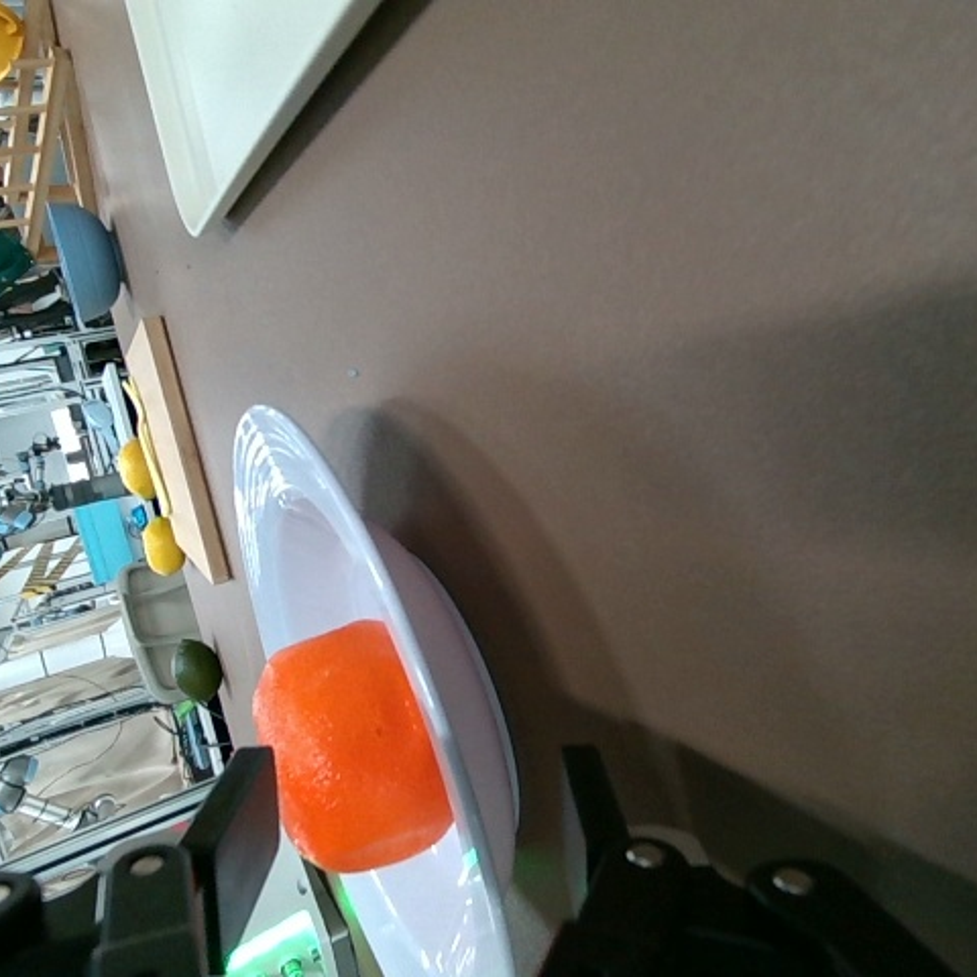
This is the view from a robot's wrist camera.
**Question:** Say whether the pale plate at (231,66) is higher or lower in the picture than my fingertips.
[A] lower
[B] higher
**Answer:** [B] higher

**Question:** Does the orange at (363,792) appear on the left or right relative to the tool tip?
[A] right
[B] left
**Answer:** [B] left

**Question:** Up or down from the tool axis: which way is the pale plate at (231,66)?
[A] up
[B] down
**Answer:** [A] up

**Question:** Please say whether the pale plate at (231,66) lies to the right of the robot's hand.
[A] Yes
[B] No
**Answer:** [B] No

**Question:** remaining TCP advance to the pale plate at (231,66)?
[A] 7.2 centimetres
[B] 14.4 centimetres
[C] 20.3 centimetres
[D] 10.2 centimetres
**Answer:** [B] 14.4 centimetres

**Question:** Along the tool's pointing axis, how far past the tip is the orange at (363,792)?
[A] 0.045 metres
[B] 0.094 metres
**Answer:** [A] 0.045 metres

